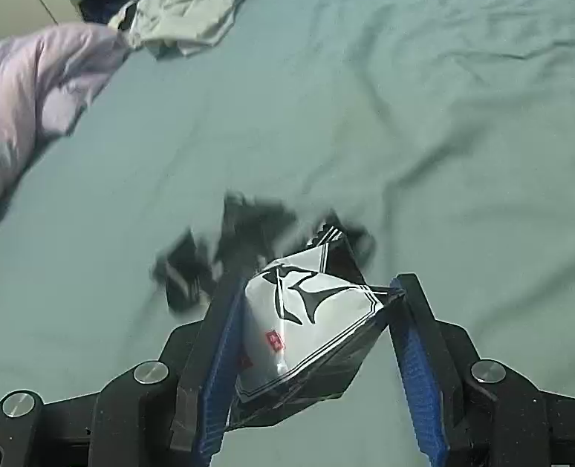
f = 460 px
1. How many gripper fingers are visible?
Two gripper fingers are visible.
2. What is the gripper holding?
It is holding a shiny white, silver and black packet with small red marks.
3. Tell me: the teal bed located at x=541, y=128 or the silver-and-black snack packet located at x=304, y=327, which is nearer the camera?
The silver-and-black snack packet
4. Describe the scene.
A two-fingered gripper with blue pads holds a shiny white, silver and black packet above a wrinkled teal sheet. Pale pink fabric lies at the left edge, and a crumpled whitish cloth is at the top left. Some dark, blurry shapes can be seen just behind the packet.
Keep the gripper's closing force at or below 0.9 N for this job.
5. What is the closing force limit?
The closing force limit is 0.9 N.
